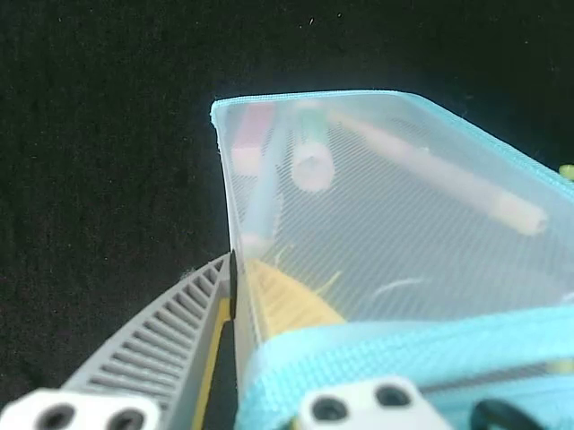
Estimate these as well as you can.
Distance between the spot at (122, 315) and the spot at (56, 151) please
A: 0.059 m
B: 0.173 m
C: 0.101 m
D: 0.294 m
C
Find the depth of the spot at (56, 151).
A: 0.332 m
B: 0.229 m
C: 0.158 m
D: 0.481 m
B
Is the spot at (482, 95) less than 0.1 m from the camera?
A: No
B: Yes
A
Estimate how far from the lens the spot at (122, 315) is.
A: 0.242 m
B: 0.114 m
A
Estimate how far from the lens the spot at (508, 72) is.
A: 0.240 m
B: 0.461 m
A
